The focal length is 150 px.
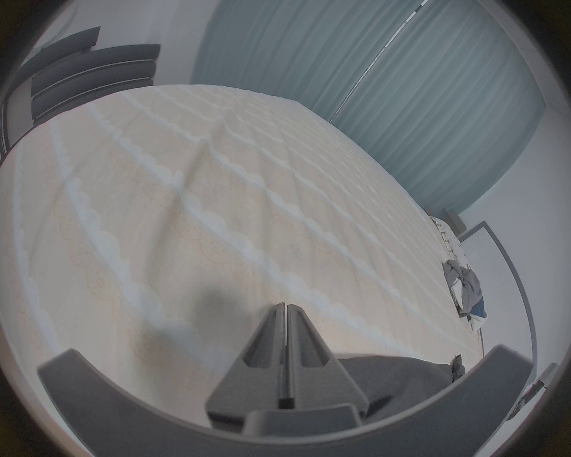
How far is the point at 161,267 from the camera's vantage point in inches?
3.29

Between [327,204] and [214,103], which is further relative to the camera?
[214,103]

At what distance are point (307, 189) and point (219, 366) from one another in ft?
0.716

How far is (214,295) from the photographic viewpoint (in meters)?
0.094

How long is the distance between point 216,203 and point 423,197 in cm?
188.2

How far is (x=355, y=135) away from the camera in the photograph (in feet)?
3.763

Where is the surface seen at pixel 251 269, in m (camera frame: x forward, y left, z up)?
(0.117, 0.026, -0.032)

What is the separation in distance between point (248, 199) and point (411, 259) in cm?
36.5

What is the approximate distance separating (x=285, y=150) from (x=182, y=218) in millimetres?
226

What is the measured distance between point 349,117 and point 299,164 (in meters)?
1.280

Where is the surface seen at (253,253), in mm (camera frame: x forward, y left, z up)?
(126, 25, -20)

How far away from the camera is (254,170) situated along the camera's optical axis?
187 millimetres

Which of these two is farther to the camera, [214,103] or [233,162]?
[214,103]

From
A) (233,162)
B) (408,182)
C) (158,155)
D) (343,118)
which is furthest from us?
(408,182)

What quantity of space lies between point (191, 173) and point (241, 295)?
0.397 ft

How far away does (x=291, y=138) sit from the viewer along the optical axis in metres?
0.323

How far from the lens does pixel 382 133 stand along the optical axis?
1.053 m

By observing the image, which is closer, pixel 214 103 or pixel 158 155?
pixel 158 155

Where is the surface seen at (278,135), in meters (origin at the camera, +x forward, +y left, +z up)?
(0.300, 0.014, 0.200)

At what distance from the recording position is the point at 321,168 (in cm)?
29.6

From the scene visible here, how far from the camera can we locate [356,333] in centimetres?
12.4

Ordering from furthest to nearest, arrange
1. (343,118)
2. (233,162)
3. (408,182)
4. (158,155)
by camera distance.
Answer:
1. (408,182)
2. (343,118)
3. (233,162)
4. (158,155)

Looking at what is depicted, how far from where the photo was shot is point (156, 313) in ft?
0.224
